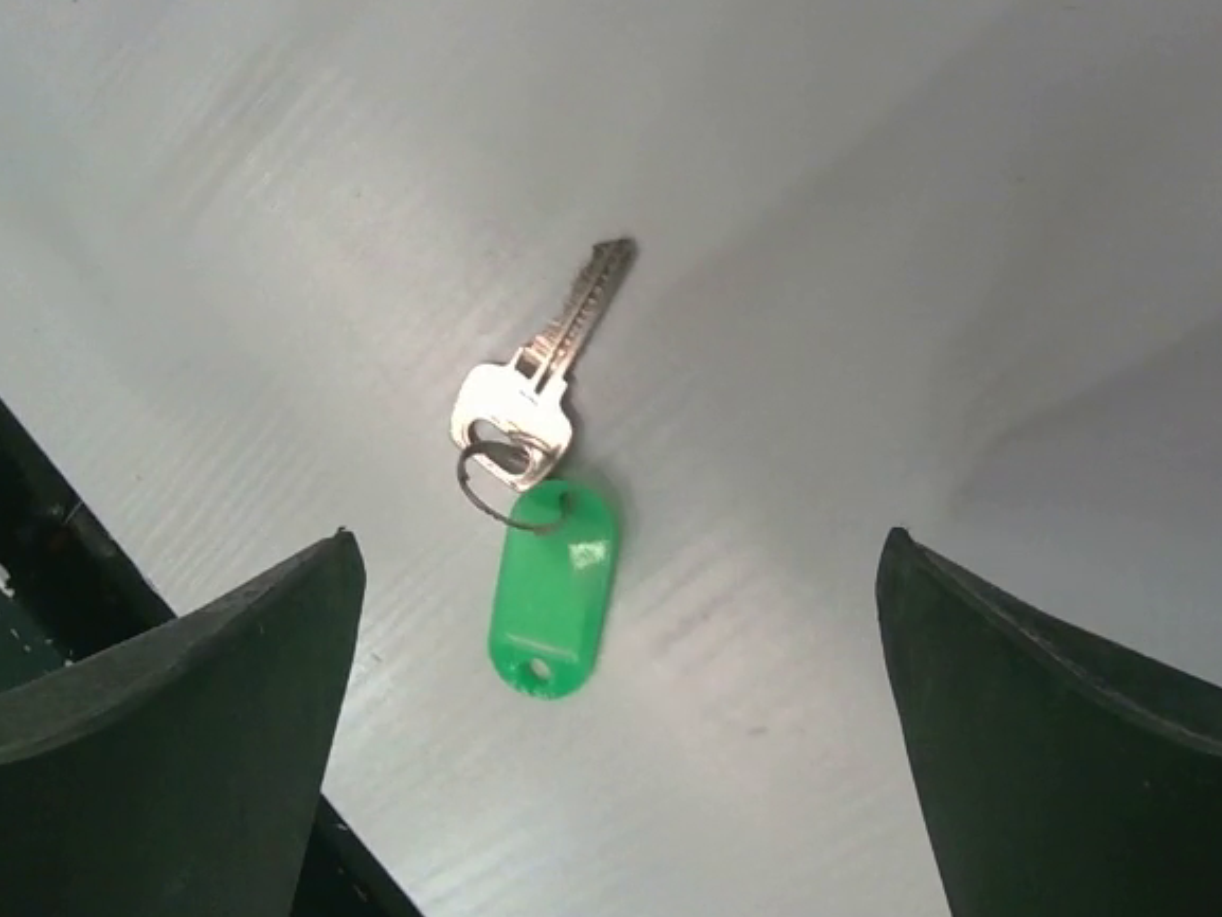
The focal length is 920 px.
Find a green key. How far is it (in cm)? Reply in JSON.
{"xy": [553, 591], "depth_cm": 17.9}
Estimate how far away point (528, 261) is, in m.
0.171
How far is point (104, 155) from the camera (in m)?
0.194
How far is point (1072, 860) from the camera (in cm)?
8.5
